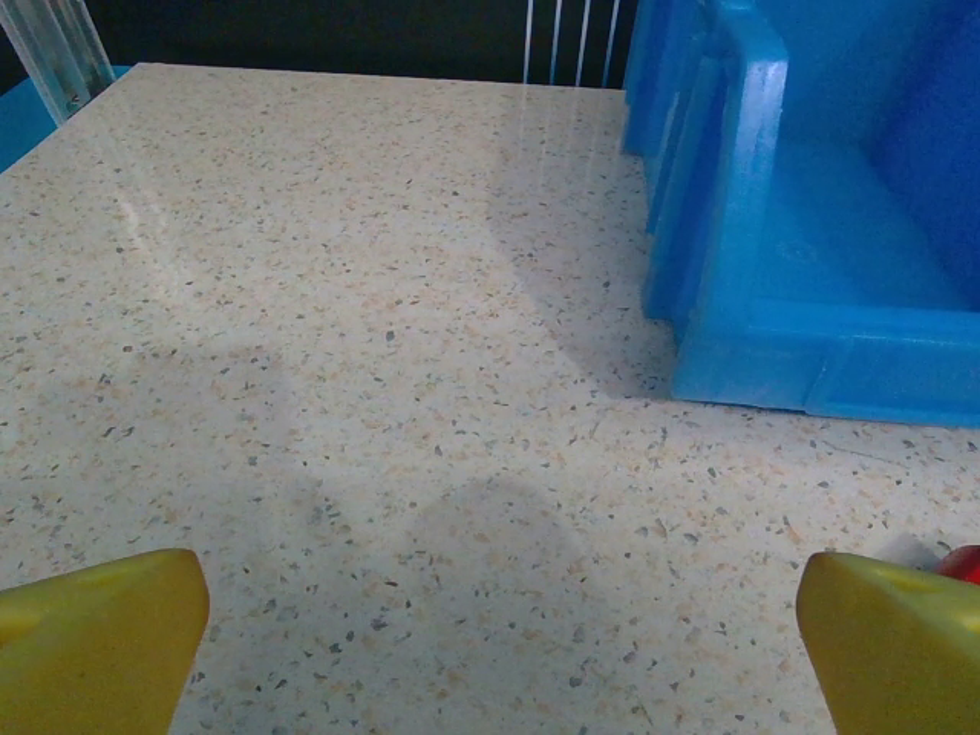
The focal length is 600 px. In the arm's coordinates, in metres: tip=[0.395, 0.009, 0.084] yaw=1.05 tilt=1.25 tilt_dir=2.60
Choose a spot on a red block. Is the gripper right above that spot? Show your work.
Red block: pixel (962, 562)
Where the gripper would land: (483, 714)
Gap right in the image ≈ 0.130 m
Gap up in the image ≈ 0.035 m
Image right, in the arm's axes = (cos(yaw), sin(yaw)) = (cos(1.05), sin(1.05)) = (0.498, 0.867)
Image up, in the arm's axes = (-sin(yaw), cos(yaw)) = (-0.867, 0.498)
Move = gap right · image right + gap up · image up = 0.130 · (0.498, 0.867) + 0.035 · (-0.867, 0.498) = (0.034, 0.130) m
Target = tip + move = (0.395, 0.009) + (0.034, 0.130) = (0.429, 0.139) m
Length of the move = √(0.034² + 0.130²) = 0.134 m
Lined up (within 0.02 m)? 0.134 ≥ 0.02, so no
